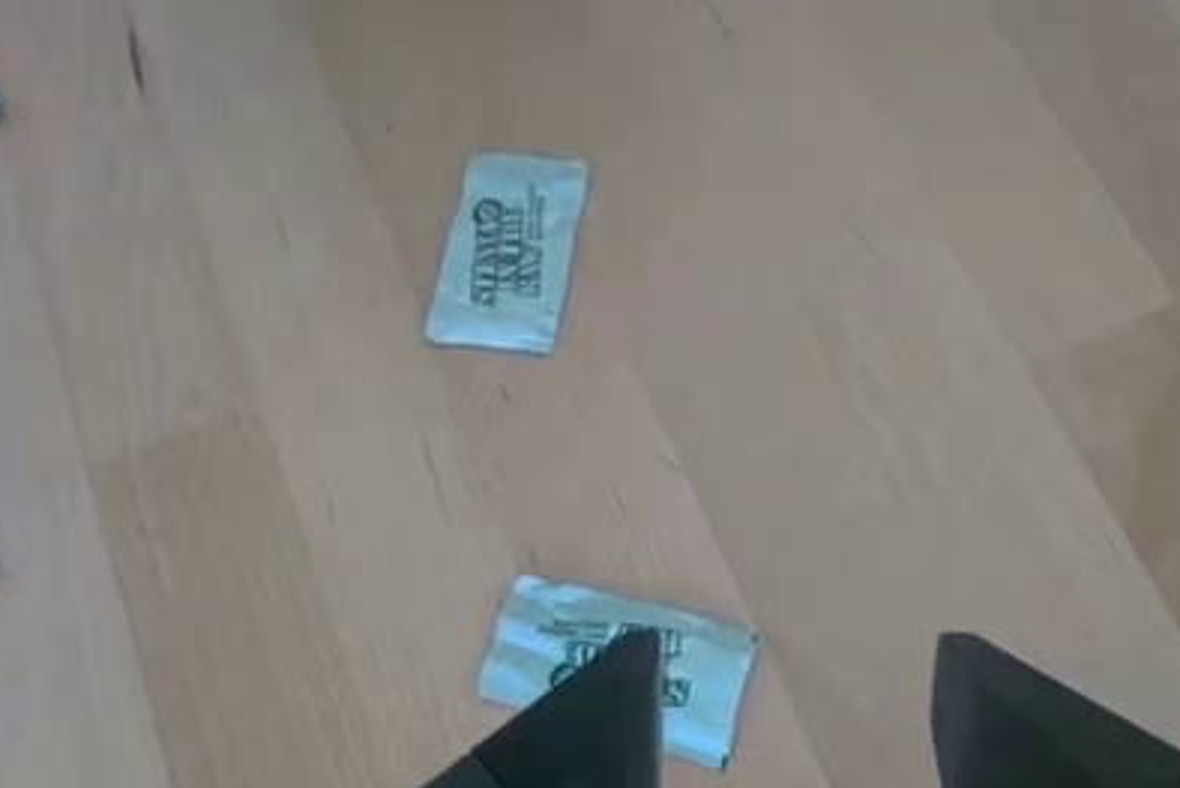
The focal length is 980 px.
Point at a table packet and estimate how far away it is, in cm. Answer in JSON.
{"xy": [513, 226], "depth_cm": 27.1}
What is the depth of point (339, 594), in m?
0.239
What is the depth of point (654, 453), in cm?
25.0
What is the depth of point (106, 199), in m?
0.275
